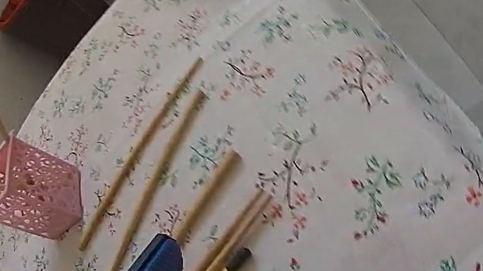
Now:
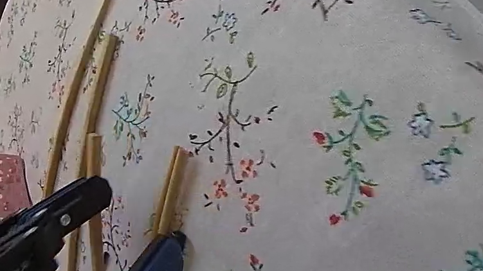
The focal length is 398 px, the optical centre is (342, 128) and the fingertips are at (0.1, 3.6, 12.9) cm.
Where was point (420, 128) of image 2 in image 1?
[420, 182]
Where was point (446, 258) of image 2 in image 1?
[428, 264]
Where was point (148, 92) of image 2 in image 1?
[226, 138]
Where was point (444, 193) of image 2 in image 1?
[430, 223]
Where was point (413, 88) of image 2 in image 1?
[419, 158]
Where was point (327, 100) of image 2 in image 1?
[363, 160]
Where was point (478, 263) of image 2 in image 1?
[448, 269]
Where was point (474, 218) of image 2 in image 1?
[447, 240]
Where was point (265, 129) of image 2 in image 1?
[317, 174]
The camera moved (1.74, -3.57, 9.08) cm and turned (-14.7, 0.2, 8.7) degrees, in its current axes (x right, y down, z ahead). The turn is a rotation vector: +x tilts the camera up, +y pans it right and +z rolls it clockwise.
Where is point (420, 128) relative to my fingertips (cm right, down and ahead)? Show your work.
Match in image 1: (420, 182)
Lens distortion: small
With the camera's turn undone = (420, 182) rotated by (14.7, -0.2, -8.7) degrees = (418, 67)
Parallax in y = 67 - 128 = -61 px
Pixels from centre = 67 - 128 = -61 px
Depth = (focal length * move down - pixels from centre * move ahead) / parallax = (398 * (-3.57) - (-61) * 9.08) / (-61) = (-1420.86 - (-553.88)) / (-61) = -866.98 / (-61) = 14.2 cm
Right of the camera = (x - centre x) * depth / focal length = (420 - 342) * 14.2 / 398 = 2.8 cm
Down from the camera = (y - centre y) * depth / focal length = (128 - 128) * 14.2 / 398 = 0.0 cm
Offset = (right, down, depth) - fingertips = (2.8, 0.0, 14.2) - (0.1, 3.6, 12.9) = (2.7, -3.6, 1.3) cm
Between the fingers? no
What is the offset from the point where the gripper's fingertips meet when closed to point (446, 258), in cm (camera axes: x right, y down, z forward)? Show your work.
Match in image 1: (428, 264)
Lens distortion: large, but it has little effect on this depth
With the camera's turn undone = (428, 264) rotated by (14.7, -0.2, -8.7) degrees = (434, 144)
Parallax in y = 144 - 258 = -114 px
Pixels from centre = 144 - 128 = 16 px
Depth = (focal length * move down - pixels from centre * move ahead) / parallax = (398 * (-3.57) - 16 * 9.08) / (-114) = (-1420.86 - 145.28) / (-114) = -1566.14 / (-114) = 13.7 cm
Right of the camera: about 3.8 cm
Down from the camera: about 4.8 cm
Offset = (right, down, depth) - fingertips = (3.8, 4.8, 13.7) - (0.1, 3.6, 12.9) = (3.7, 1.2, 0.8) cm
Between the fingers? maybe
